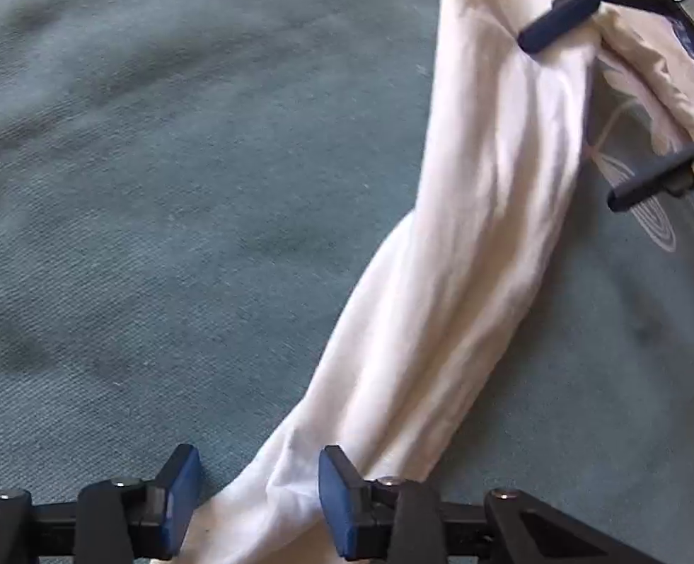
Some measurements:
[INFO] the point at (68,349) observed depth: 143 mm
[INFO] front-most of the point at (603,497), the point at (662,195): the point at (603,497)
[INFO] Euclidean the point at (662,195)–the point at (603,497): 181 mm
